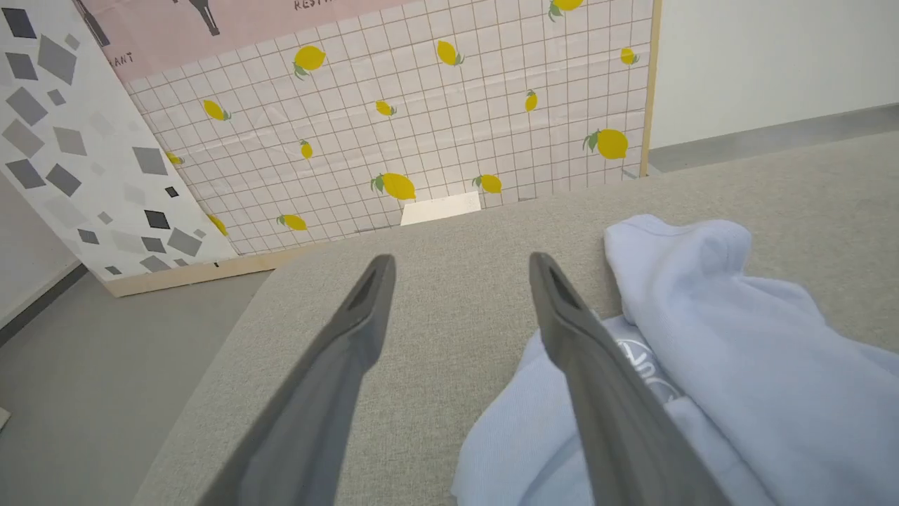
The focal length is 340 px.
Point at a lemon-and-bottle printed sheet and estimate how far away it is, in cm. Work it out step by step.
Pixel: (335, 109)
Edge pixels: (150, 127), (643, 127)
Apparent span = 643 - 150 = 493 px
True span ≈ 126.8 cm
Depth = focal length * true span / apparent span = 340 * 126.8 / 493 = 87.4 cm
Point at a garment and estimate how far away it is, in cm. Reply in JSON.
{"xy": [784, 413], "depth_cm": 14.7}
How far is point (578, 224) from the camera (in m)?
0.38
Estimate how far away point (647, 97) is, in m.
0.84
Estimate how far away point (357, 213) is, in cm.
100.9
